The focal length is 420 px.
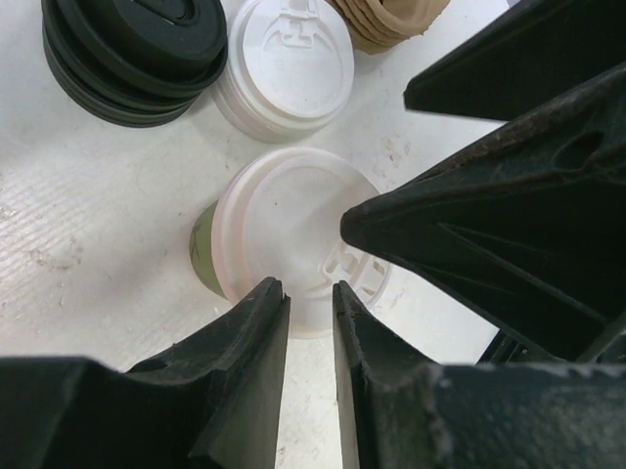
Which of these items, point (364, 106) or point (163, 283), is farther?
point (364, 106)

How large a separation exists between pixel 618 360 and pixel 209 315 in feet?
1.077

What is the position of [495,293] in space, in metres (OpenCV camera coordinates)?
(0.055, 0.018, 0.125)

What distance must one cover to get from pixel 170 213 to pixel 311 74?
0.126 meters

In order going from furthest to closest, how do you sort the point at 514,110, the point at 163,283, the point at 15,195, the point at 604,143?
the point at 163,283 > the point at 15,195 > the point at 514,110 > the point at 604,143

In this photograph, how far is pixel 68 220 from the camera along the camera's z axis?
9.52 inches

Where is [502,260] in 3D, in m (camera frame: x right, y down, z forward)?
(0.051, 0.007, 0.113)

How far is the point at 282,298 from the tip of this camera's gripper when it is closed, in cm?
1.5

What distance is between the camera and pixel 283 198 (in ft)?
0.596

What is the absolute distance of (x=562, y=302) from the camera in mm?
110

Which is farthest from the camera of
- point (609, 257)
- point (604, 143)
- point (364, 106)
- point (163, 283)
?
point (364, 106)

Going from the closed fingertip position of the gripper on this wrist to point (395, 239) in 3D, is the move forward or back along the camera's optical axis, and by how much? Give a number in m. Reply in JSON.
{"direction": "back", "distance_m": 0.019}

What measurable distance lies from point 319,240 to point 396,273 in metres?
0.192

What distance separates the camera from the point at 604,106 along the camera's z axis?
8.0 cm

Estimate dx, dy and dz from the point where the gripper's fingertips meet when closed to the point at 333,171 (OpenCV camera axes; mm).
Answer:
(11, -47, 43)

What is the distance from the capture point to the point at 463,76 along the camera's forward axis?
17.4 centimetres

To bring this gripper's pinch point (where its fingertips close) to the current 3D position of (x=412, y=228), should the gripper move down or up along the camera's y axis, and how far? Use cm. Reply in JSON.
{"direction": "up", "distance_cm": 2.1}

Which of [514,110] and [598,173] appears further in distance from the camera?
[514,110]

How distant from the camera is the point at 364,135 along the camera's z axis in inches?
13.93

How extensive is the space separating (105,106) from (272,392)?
0.631ft

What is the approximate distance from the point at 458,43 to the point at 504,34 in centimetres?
29.8

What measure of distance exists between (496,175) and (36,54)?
10.14 inches

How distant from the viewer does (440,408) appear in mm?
31

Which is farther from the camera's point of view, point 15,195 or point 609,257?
point 15,195

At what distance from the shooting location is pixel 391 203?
0.400ft

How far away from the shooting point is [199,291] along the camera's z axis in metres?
0.277

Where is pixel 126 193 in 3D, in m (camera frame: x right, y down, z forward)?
(-0.113, -0.025, 0.259)
